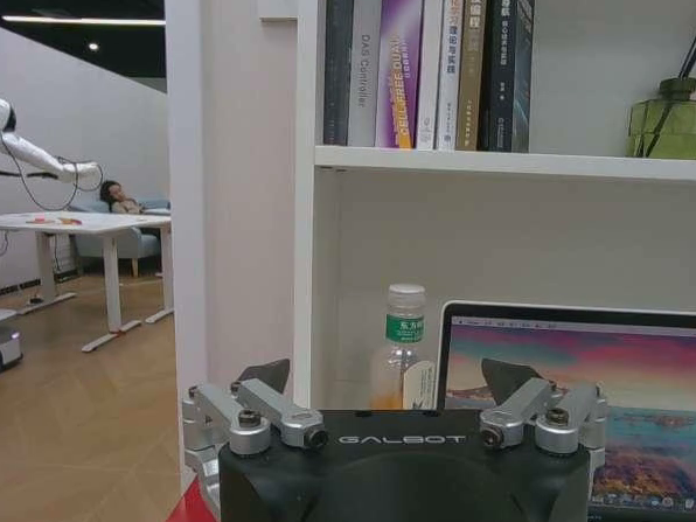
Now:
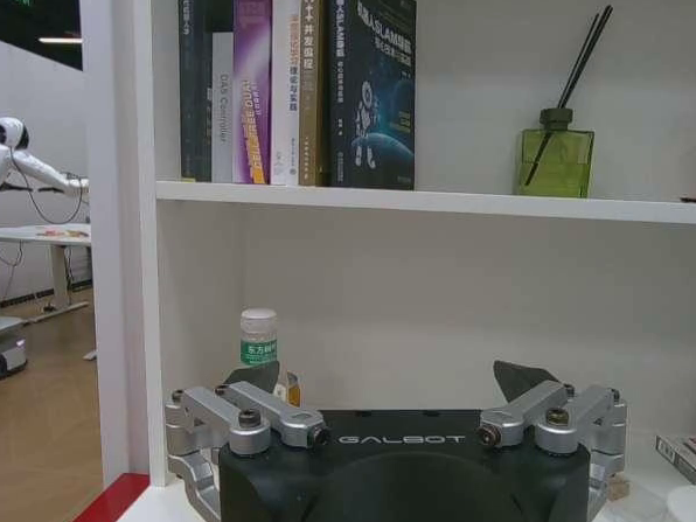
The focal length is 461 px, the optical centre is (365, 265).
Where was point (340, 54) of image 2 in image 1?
[505, 13]
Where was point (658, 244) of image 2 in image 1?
out of view
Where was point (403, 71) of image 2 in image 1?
[526, 38]
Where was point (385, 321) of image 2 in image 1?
[488, 298]
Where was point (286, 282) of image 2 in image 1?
[386, 259]
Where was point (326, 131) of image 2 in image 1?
[486, 95]
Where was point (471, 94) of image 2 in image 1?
[586, 63]
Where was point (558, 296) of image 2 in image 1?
[664, 269]
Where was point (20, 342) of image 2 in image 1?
[15, 335]
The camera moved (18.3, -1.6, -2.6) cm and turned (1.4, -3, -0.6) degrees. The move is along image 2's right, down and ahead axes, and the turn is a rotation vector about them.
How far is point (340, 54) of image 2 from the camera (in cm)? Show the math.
Match in image 1: (505, 13)
Lens distortion: small
Corrected for the turn = (505, 13) rotated by (-1.4, 3, 0.6) degrees = (532, 25)
Parallax in x = 532 - 340 = 192 px
Pixels from centre = 532 - 365 = 167 px
Depth = (focal length * move right - pixels from centre * move ahead) / parallax = (461 * 18.3 - 167 * (-2.6)) / 192 = (8436.3 - (-434.2)) / 192 = 8870.5 / 192 = 46.2 cm
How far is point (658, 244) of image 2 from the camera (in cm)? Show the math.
Match in image 1: out of view, so can't triangulate
Depth by eye: about 62.3 cm
